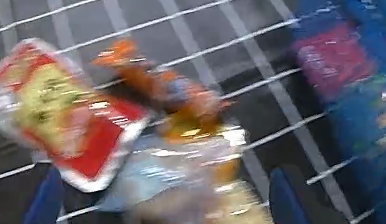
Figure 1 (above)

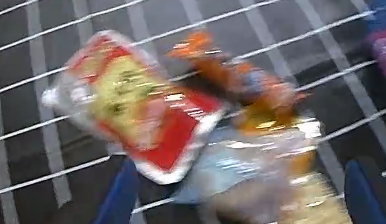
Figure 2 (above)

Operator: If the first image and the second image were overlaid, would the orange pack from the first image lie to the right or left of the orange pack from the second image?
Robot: Left.
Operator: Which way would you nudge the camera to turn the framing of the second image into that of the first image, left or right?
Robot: Right.
